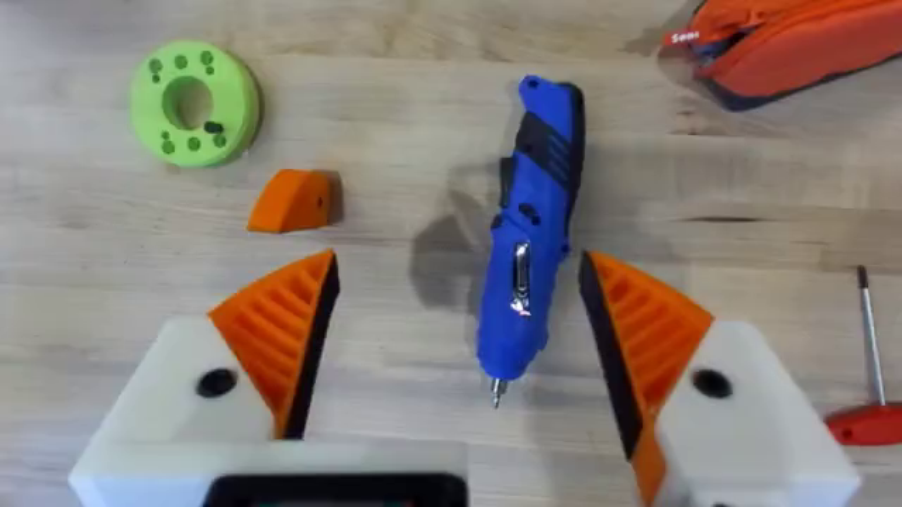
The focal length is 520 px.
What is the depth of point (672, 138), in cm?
36.5
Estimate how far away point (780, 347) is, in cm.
37.3
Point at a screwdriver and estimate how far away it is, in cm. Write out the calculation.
Pixel: (529, 240)
Endpoints: (490, 236), (568, 248)
Apparent span = sqrt((568 - 490)**2 + (248 - 236)**2) = 79 px
Physical span ~ 5.3 cm
Distance = focal length * physical span / apparent span = 520 * 5.3 / 79 = 34.9 cm
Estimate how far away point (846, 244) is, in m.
0.364
